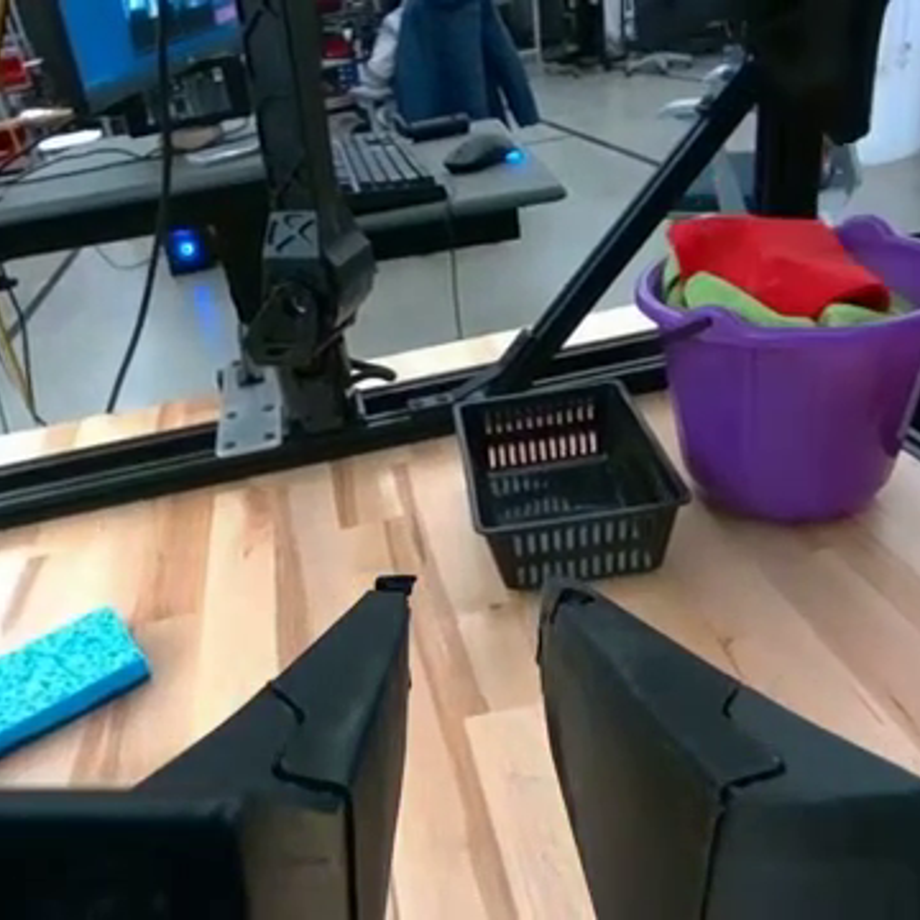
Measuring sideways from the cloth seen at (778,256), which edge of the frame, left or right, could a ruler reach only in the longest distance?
left
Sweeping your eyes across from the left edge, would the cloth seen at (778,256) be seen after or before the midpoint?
after
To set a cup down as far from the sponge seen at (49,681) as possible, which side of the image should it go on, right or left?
right
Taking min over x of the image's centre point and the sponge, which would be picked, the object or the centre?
the object
